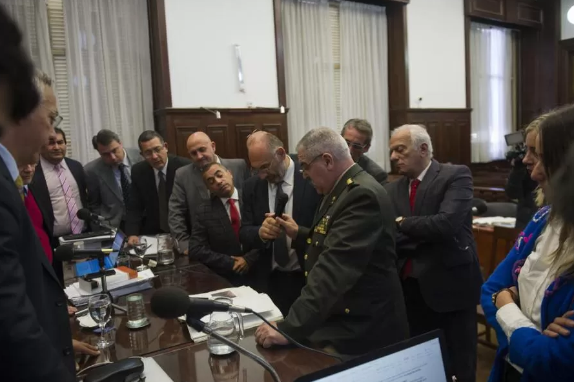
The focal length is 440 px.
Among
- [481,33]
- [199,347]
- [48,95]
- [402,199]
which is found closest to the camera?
[48,95]

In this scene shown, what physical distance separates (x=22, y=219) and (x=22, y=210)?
2 cm

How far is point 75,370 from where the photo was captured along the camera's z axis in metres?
1.23

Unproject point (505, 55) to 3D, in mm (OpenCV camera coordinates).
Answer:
(4072, -2515, 8171)

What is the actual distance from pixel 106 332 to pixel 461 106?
6915 mm

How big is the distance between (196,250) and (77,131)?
283 centimetres

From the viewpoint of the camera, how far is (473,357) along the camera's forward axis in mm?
2401

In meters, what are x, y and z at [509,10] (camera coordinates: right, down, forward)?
(3.87, -3.13, 7.63)

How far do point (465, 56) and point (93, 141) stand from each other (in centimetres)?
580

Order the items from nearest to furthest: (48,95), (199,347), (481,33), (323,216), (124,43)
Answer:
(48,95) → (199,347) → (323,216) → (124,43) → (481,33)

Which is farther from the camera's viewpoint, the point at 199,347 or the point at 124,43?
the point at 124,43

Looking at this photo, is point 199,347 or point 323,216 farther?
point 323,216

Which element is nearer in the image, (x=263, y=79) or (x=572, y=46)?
(x=263, y=79)

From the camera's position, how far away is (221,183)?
2651mm

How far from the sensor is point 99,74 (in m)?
4.79

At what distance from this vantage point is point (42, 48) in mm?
4472

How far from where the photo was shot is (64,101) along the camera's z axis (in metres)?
4.67

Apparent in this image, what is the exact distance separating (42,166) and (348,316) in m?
2.79

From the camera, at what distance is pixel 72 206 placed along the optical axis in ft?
11.2

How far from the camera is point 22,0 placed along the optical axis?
4.37 meters

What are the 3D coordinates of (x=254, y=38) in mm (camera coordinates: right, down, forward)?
(-384, -1822, 5278)

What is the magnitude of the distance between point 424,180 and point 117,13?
400 centimetres

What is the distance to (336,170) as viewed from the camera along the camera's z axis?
6.00ft
